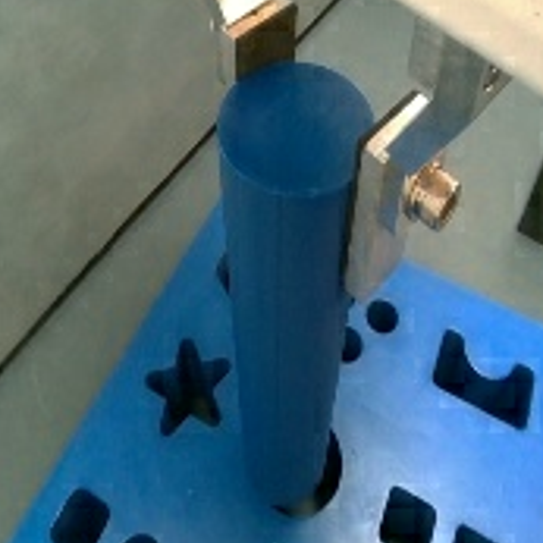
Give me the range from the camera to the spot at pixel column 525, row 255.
36.9 cm
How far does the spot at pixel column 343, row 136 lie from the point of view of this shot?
12.5 cm
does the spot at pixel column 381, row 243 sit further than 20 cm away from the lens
no
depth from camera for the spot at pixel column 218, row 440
24.5 cm
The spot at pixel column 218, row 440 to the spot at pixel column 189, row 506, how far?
2.8 cm
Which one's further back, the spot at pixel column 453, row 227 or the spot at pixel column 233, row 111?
the spot at pixel column 453, row 227
